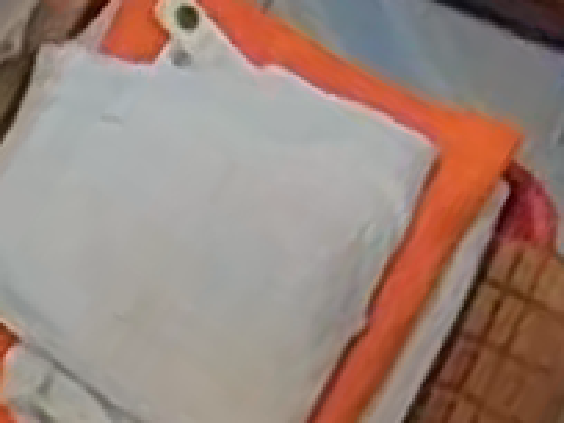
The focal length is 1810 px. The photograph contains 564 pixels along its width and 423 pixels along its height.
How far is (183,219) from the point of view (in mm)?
954

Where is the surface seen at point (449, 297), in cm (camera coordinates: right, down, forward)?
(9.0, 4.7, 99.8)

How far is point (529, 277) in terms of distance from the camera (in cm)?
103.8

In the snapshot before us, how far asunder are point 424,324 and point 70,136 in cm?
21.5

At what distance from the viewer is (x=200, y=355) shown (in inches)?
36.37

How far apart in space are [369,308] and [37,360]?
0.17m

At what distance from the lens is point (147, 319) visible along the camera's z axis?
0.93 m

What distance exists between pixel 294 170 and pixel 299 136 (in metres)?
0.02

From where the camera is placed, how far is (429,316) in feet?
3.25

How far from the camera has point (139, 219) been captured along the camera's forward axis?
948 mm

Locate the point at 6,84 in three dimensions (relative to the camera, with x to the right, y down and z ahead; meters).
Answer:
(-0.145, -0.067, 0.947)

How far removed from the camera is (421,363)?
3.239 ft

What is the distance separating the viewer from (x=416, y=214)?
0.96 metres

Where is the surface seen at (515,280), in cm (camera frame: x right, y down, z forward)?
(13.0, 3.9, 103.3)

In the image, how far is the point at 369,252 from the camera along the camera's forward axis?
37.27 inches
